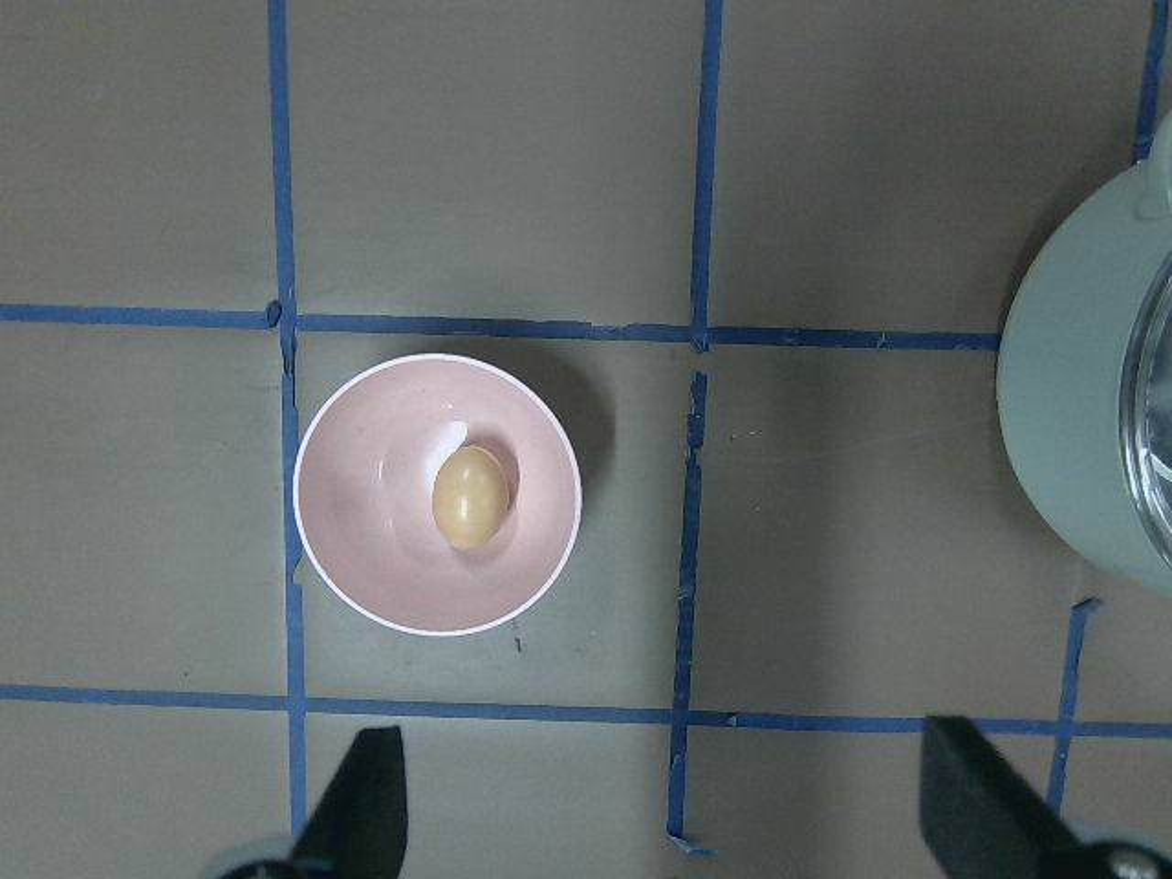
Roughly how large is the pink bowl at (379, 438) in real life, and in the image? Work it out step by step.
Actual size: about 15.3 cm
Edges: (293, 494), (581, 494)
Apparent size = 581 - 293 = 288 px
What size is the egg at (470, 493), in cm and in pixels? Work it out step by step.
Actual size: about 5.8 cm
Edges: (470, 445), (470, 548)
Apparent size = 548 - 445 = 103 px
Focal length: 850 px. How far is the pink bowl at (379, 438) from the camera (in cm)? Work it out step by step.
Depth = focal length * actual size / apparent size = 850 * 15.3 / 288 = 45.2 cm
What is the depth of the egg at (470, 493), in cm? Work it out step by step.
Depth = focal length * actual size / apparent size = 850 * 5.8 / 103 = 47.9 cm
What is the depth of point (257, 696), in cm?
53.3
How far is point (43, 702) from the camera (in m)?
0.54
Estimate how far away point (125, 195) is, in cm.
48.3
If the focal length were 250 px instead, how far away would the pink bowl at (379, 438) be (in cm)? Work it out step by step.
Depth = focal length * actual size / apparent size = 250 * 15.3 / 288 = 13.3 cm
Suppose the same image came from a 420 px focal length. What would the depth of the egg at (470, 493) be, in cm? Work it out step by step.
Depth = focal length * actual size / apparent size = 420 * 5.8 / 103 = 23.7 cm
